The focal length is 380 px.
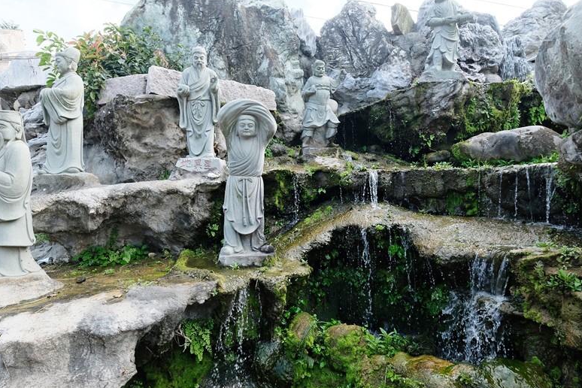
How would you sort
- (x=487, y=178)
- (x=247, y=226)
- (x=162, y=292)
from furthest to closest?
(x=487, y=178)
(x=247, y=226)
(x=162, y=292)

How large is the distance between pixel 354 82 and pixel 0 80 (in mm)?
11333

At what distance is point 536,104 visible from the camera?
10741 mm

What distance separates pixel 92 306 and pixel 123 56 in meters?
7.64

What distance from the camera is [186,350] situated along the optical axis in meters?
4.77

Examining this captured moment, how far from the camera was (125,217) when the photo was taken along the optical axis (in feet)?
22.1

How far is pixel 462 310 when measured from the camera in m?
5.49

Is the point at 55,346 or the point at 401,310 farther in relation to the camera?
the point at 401,310

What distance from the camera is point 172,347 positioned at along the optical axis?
4697mm

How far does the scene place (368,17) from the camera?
16.1 meters

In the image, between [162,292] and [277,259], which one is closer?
[162,292]

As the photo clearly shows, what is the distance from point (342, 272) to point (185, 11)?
1069 cm

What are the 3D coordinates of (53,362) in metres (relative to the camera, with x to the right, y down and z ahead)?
(-2.32, 1.65, 3.65)

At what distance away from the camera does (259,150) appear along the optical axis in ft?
19.1

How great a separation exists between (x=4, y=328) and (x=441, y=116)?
10.2m

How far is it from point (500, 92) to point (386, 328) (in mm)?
7742

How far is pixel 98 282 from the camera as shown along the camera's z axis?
5329 millimetres

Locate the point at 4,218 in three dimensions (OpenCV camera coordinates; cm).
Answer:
(-362, 31, 474)

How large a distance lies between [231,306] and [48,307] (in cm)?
210

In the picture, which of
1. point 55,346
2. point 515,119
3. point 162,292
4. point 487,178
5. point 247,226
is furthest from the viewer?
point 515,119

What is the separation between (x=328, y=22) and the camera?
1625 cm

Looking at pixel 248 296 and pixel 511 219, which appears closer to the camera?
pixel 248 296

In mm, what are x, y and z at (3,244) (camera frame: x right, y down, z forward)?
(-3675, 639, 4784)
